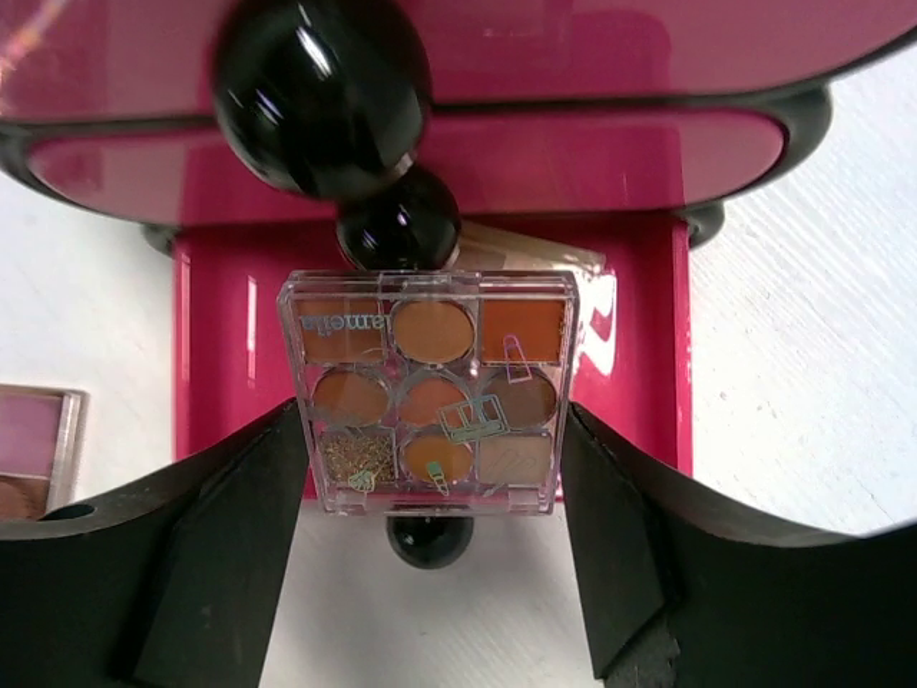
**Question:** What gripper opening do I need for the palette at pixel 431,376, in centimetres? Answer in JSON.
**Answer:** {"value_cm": 6.2}

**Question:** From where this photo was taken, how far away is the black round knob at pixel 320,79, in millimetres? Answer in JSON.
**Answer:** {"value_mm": 69}

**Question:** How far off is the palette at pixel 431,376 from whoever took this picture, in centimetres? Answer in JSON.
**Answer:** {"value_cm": 12.5}

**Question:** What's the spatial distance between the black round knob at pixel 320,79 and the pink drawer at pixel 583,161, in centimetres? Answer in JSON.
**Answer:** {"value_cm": 7.6}

